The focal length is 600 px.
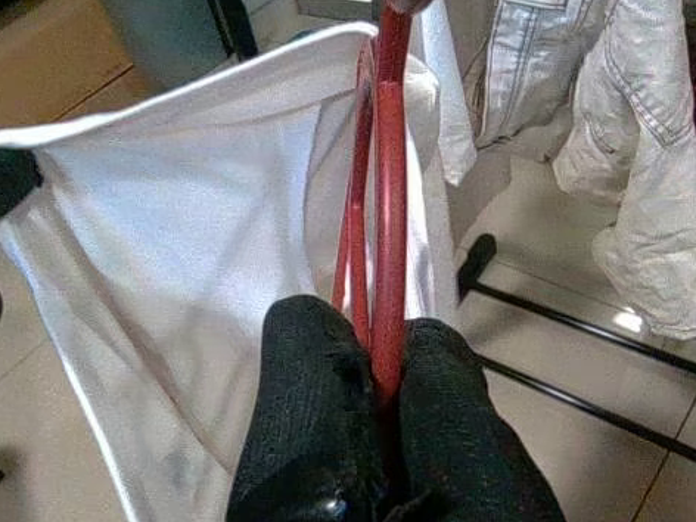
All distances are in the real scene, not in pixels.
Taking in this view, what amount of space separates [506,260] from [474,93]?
1.964ft

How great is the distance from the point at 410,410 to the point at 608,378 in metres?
0.943

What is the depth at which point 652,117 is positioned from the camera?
464 mm

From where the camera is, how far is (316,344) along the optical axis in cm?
7.5

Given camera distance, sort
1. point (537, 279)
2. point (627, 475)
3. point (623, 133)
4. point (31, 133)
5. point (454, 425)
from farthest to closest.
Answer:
point (537, 279) → point (627, 475) → point (623, 133) → point (31, 133) → point (454, 425)

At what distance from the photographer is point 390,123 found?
87 millimetres

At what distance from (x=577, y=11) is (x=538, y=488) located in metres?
0.501

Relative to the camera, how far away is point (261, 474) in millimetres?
61

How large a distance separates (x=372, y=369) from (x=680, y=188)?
504 millimetres

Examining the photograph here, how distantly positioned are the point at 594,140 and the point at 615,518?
539 millimetres

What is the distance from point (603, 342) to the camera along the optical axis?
95.5 centimetres

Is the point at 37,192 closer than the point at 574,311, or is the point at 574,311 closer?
the point at 37,192

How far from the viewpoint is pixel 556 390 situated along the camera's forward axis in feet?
2.997

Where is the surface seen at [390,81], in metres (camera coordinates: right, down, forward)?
(0.006, -0.026, 0.090)

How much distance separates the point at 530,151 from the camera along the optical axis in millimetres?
650

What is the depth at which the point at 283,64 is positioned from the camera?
0.570 feet

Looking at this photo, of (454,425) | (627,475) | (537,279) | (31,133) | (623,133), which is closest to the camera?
(454,425)

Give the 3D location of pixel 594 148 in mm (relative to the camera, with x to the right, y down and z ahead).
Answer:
(217, -99, 538)

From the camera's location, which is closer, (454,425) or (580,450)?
(454,425)

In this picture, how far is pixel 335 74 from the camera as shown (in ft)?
0.590

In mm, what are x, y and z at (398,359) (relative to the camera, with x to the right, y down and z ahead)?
(7, 13, 78)

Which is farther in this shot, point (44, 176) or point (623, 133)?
point (623, 133)

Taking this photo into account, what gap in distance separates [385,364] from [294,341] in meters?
0.012
